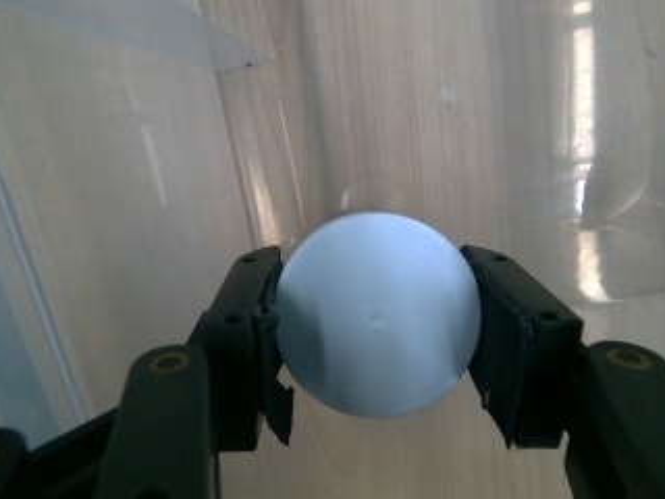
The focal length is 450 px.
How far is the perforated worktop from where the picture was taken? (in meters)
I don't see any perforated worktop in this image.
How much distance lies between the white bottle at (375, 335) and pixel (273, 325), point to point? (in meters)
The distance is about 0.02 metres.
